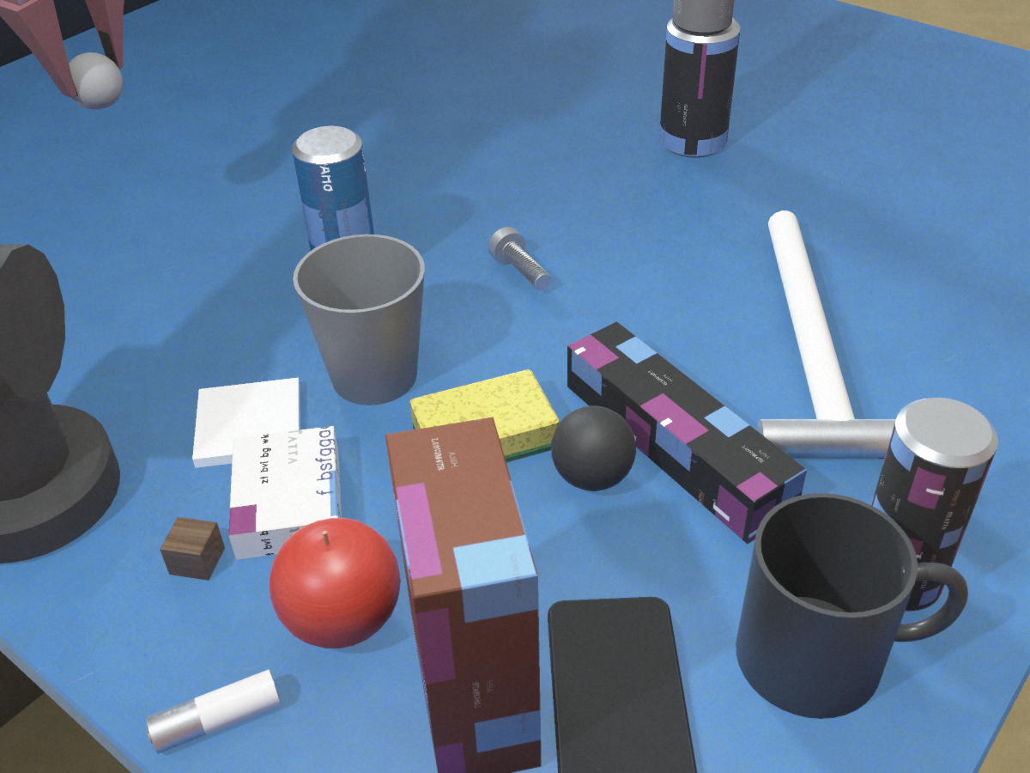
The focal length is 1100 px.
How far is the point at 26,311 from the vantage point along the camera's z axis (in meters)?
0.644

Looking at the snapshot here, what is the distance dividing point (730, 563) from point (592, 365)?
0.560 feet

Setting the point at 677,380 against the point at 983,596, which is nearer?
the point at 983,596

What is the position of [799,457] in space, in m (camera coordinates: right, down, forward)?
(0.195, 0.048, 0.755)

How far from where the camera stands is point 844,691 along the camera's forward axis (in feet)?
1.964

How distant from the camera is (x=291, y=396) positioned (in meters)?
0.811

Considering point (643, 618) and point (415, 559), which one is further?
point (643, 618)

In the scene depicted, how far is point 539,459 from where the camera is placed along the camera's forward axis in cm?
76.9

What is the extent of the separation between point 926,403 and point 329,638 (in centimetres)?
35.8

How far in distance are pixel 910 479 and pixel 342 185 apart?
46.6cm

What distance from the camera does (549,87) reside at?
117.5 centimetres

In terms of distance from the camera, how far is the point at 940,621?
2.022 feet

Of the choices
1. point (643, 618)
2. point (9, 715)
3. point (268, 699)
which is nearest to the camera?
point (268, 699)

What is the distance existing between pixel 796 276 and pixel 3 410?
58.1 cm

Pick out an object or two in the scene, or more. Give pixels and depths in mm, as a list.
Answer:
- can (935, 480): 588 mm
- ball (593, 448): 708 mm

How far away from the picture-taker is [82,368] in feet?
2.799

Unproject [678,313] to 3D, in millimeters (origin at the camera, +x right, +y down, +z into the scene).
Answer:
(131, -59, 886)

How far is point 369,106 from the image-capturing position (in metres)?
1.154
